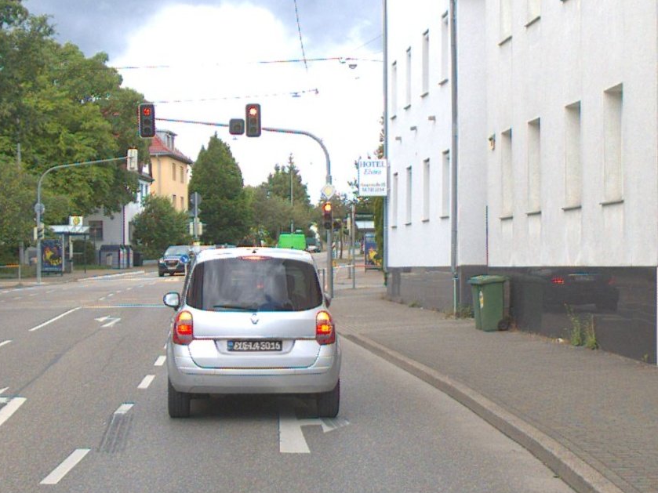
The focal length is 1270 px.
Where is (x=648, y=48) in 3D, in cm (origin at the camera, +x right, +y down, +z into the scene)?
(402, -237, 1606)

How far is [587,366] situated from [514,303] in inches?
275

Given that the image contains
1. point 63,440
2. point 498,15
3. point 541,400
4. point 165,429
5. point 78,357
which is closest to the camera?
point 63,440

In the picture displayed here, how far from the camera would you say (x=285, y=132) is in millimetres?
41611

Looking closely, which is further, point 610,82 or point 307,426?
point 610,82

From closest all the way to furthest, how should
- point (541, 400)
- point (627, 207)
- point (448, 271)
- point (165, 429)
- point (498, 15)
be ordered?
point (165, 429), point (541, 400), point (627, 207), point (498, 15), point (448, 271)

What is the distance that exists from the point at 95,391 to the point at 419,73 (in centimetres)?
1923

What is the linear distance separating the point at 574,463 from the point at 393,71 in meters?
27.8

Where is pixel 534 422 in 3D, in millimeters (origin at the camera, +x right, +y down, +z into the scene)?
(1795, 1461, 11101)

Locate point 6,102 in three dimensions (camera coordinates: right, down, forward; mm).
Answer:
(-10903, -4641, 42616)

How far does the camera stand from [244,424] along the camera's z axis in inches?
460

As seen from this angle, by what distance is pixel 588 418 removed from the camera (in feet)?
36.9

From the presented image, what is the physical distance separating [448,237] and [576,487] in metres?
20.2

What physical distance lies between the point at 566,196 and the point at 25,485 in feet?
41.2

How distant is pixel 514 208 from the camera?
23.0 metres

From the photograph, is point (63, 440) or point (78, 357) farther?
point (78, 357)

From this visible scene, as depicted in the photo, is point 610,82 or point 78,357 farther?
point 78,357

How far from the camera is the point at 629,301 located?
16.8 metres

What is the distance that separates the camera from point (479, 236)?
2736cm

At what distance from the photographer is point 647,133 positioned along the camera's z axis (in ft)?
52.7

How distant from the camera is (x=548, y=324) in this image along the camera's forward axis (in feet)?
67.3

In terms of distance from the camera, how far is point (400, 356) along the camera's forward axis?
18063 mm

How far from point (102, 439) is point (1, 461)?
140cm
